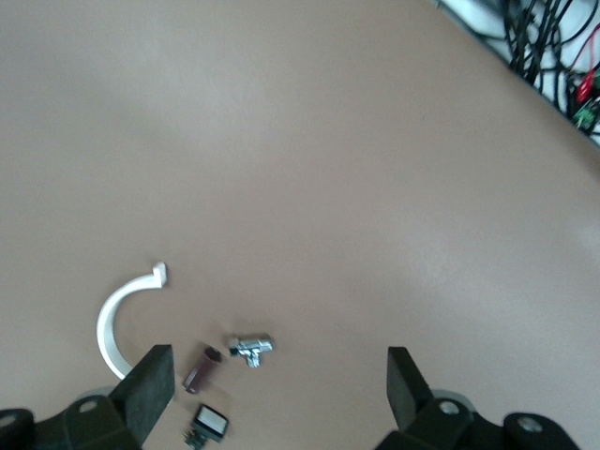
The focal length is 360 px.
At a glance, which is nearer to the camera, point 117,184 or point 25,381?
point 117,184

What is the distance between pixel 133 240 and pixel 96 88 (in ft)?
0.67

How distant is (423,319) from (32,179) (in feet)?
1.87

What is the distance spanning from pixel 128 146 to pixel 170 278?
186 millimetres

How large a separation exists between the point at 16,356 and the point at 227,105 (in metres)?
0.47

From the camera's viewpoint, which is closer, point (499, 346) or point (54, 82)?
point (54, 82)

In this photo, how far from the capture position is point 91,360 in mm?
520

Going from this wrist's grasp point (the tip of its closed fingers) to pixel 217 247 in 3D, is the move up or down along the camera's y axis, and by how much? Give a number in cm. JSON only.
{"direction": "up", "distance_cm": 3.8}

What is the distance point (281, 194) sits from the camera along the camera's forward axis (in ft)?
1.61

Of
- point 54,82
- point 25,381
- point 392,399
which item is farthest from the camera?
point 25,381

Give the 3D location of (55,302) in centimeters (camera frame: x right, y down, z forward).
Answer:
(-34.8, 10.3, 50.6)

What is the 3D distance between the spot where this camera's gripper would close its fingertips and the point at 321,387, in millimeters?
407

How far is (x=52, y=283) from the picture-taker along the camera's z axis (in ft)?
1.65

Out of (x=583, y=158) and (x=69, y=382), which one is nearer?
(x=583, y=158)

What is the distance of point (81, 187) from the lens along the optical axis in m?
0.48

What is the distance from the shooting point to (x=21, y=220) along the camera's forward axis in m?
0.49

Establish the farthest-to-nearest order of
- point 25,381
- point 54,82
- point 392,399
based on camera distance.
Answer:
point 25,381 > point 54,82 > point 392,399

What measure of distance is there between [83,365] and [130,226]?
218 mm

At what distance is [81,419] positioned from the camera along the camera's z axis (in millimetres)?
101

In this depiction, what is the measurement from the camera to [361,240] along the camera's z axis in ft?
1.65

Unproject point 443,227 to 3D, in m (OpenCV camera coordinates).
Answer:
(0.195, -0.002, 0.501)

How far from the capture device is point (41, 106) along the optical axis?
0.47 m

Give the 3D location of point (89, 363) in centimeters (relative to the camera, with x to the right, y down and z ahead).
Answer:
(-30.8, 19.4, 52.0)

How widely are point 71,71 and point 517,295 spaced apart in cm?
67.8

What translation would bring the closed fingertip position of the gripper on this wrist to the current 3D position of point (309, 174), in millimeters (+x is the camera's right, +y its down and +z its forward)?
(19, -135, 324)

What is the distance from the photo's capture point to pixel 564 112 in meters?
0.47

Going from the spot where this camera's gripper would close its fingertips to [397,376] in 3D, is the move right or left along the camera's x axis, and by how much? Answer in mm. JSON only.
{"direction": "right", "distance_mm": 45}
